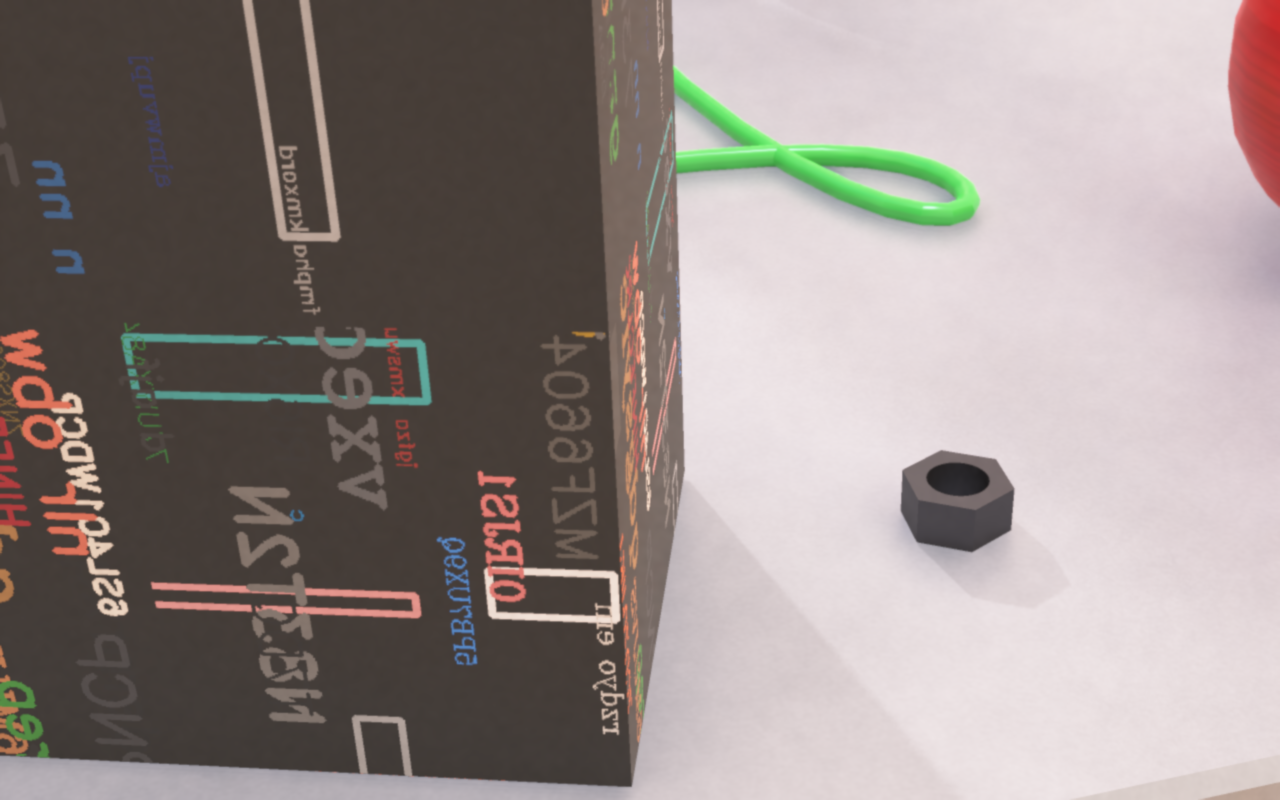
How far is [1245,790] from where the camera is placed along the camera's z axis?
0.19 meters

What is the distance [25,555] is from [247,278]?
44 mm

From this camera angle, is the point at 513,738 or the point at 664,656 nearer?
the point at 513,738

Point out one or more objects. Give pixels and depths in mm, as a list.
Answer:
- nut (957,500): 225 mm

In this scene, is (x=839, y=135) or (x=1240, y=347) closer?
(x=1240, y=347)

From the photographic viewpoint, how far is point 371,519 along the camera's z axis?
0.577 feet

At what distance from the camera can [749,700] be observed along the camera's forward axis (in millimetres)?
203

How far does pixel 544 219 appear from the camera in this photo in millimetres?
157

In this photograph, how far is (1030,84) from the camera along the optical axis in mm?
374

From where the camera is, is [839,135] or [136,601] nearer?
[136,601]

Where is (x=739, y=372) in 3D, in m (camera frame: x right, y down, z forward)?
(0.015, -0.004, 0.270)

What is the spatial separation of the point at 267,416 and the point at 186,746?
0.05 m

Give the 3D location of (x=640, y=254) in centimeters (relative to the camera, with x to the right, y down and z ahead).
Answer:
(0.0, -1.5, 18.6)

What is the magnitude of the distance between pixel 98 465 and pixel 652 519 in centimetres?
6.3

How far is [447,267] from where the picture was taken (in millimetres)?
161

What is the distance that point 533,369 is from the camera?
0.17 metres

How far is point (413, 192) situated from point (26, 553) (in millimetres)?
61

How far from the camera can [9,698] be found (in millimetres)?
194
